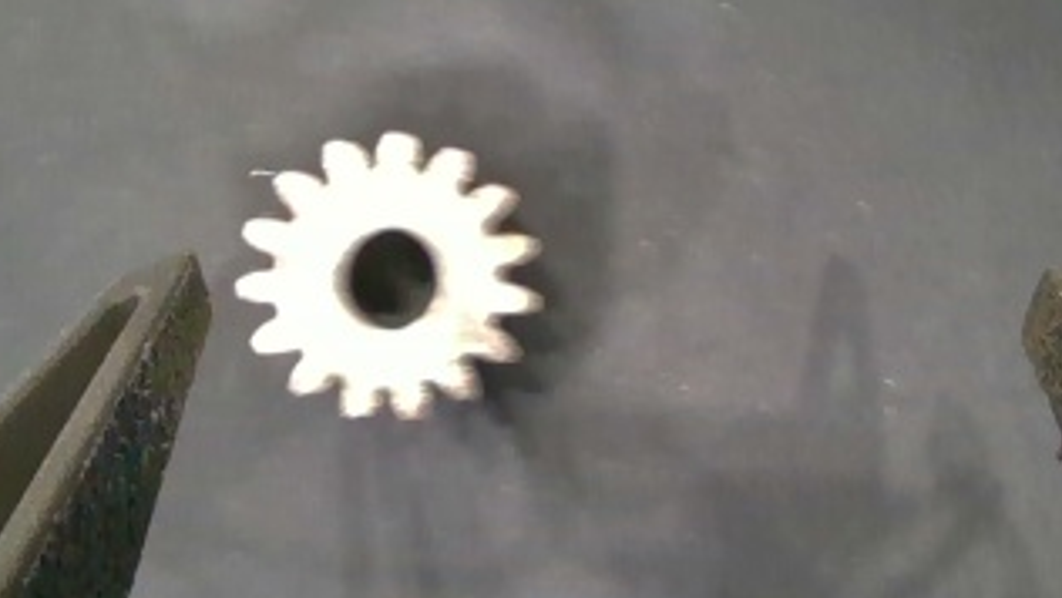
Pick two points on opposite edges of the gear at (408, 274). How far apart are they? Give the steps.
True size ≈ 4.0 cm
Edge pixels: (236, 285), (511, 268)
Apparent size = sqrt((511 - 236)^2 + (285 - 268)^2) = 276 px
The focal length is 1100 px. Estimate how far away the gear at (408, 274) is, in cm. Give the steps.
Depth = focal length * true size / apparent size = 1100 * 4.0 / 276 = 15.9 cm
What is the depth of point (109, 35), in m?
0.17
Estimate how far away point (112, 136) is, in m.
0.17
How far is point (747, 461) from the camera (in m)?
0.20
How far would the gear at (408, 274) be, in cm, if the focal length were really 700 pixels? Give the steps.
Depth = focal length * true size / apparent size = 700 * 4.0 / 276 = 10.1 cm
